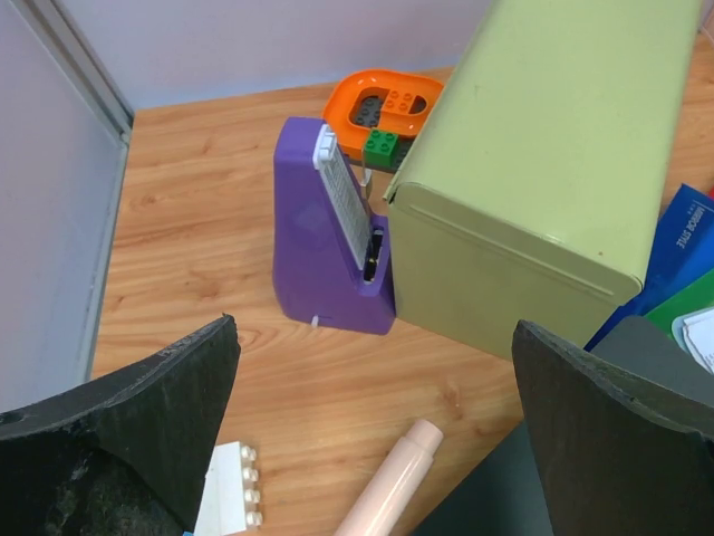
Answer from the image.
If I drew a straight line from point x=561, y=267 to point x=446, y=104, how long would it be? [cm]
12.4 centimeters

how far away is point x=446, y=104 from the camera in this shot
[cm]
30.4 centimeters

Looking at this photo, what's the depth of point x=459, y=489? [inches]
13.5 inches

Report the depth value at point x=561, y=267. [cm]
27.1 centimeters

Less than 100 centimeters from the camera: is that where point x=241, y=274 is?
yes

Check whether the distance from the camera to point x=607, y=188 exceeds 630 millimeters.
no

